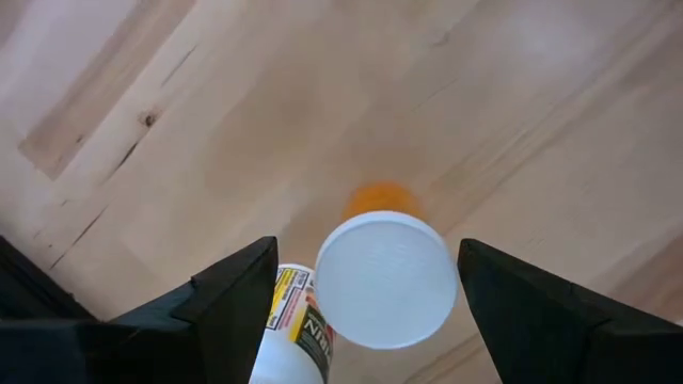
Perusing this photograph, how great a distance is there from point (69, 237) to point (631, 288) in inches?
11.61

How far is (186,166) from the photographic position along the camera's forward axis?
6.83 inches

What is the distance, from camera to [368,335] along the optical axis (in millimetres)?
107

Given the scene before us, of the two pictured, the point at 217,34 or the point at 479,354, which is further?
the point at 479,354

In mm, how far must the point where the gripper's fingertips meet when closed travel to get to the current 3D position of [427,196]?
66

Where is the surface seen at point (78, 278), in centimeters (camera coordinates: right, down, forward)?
(-15.2, 4.8, 19.6)

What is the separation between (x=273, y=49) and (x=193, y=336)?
0.438 feet

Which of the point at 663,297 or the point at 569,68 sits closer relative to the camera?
the point at 569,68

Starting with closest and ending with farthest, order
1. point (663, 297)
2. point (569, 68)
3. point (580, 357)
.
1. point (580, 357)
2. point (569, 68)
3. point (663, 297)

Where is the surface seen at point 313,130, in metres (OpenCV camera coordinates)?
(-0.014, -0.030, 0.163)

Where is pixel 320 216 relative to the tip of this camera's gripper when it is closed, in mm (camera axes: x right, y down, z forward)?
(-22, -8, 64)

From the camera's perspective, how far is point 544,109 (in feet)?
0.50

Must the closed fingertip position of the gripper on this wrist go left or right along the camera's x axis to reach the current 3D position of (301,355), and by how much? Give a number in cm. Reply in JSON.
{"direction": "left", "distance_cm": 2.5}

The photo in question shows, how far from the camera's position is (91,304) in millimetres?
200

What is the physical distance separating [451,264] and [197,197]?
13.2 cm

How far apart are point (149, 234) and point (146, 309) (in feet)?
0.46

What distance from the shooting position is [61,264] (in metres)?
0.20

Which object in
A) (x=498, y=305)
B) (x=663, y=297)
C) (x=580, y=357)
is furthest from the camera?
(x=663, y=297)

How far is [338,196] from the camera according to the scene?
0.17 m

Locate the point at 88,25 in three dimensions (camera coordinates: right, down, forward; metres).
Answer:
(-0.120, -0.080, 0.160)

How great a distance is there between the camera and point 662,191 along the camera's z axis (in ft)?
0.51

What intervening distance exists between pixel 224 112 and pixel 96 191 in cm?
8.5

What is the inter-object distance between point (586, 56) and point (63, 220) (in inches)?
10.62

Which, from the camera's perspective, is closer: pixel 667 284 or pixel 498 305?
pixel 498 305

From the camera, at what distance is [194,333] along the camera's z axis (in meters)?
0.06

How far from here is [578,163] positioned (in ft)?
0.51

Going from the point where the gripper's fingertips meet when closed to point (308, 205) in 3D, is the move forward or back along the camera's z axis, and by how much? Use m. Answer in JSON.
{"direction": "forward", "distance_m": 0.063}
